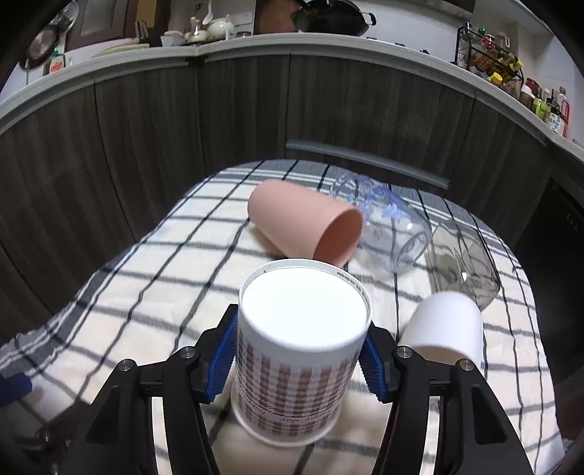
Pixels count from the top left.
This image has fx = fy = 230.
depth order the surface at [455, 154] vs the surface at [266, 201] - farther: the surface at [455, 154]
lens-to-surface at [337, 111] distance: 596 millimetres
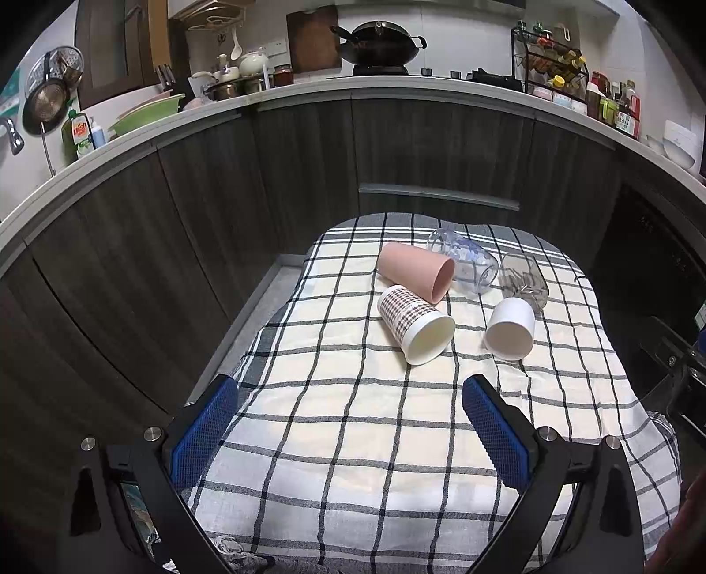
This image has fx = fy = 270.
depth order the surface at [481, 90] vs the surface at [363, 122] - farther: the surface at [363, 122]
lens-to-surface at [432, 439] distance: 252 millimetres
